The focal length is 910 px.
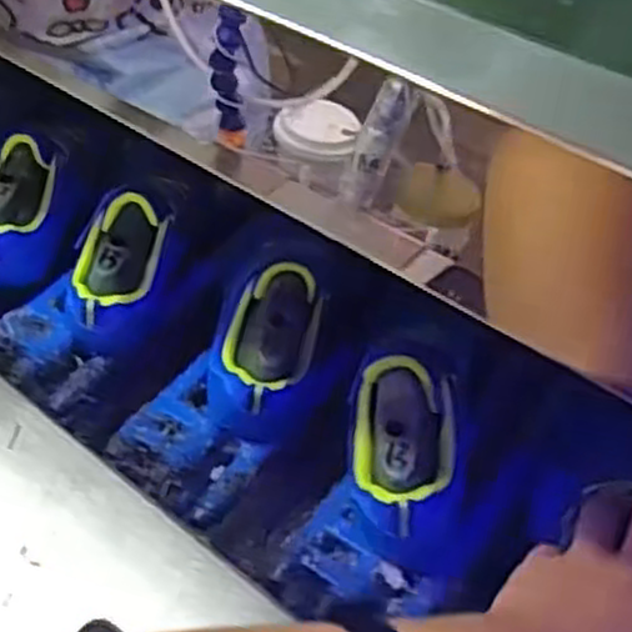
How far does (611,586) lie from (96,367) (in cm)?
39.2

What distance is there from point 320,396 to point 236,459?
0.073m

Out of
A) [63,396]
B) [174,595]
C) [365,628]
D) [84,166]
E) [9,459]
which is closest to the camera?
[365,628]

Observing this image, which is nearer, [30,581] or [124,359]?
[30,581]

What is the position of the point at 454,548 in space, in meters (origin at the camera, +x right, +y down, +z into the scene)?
(0.084, 0.146, 0.601)

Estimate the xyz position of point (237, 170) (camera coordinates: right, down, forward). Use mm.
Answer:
(-75, -138, 851)

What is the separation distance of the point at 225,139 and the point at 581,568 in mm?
497

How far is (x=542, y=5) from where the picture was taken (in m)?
0.332

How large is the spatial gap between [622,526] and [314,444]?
0.214m

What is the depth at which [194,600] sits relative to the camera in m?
0.526

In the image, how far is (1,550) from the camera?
53.8 cm

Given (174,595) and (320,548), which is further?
(320,548)

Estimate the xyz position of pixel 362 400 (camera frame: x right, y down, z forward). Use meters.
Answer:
(0.028, 0.052, 0.588)

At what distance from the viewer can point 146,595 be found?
0.525m

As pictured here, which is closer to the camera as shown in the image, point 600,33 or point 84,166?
point 600,33

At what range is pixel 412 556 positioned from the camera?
59.4cm

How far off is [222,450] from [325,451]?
0.070 meters

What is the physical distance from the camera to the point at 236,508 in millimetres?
613

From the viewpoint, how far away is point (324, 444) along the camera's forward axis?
637 mm

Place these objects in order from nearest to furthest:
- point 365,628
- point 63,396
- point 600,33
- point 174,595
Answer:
point 600,33
point 365,628
point 174,595
point 63,396

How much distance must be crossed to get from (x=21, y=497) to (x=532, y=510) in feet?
1.058

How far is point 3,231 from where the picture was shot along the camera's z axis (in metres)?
0.676

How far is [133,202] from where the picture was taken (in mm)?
670
